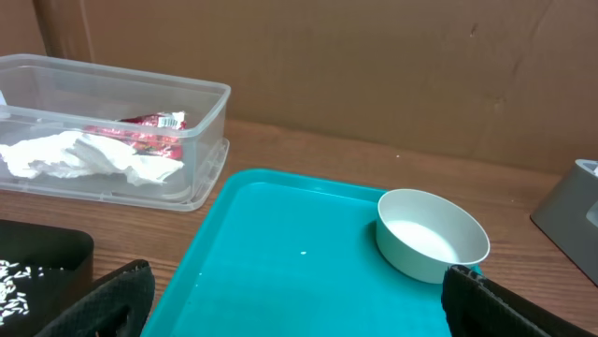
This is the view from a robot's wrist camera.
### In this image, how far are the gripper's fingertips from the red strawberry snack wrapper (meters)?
0.282

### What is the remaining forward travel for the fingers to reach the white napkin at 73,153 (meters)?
0.240

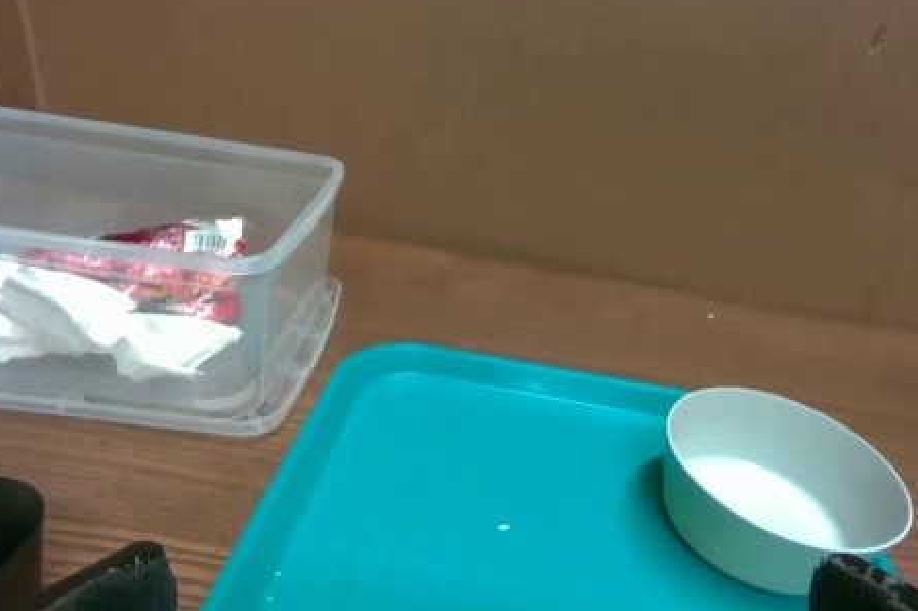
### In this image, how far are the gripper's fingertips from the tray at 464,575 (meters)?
0.216

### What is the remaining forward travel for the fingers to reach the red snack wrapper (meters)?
0.228

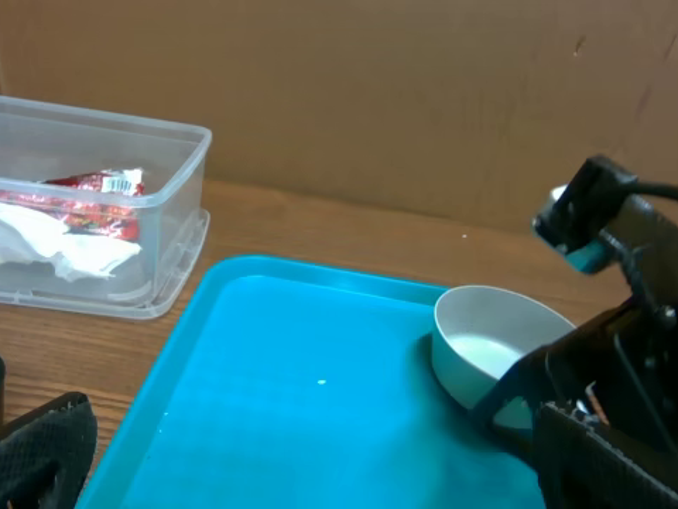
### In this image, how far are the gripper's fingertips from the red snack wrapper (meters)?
0.280

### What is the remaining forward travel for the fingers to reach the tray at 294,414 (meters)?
0.152

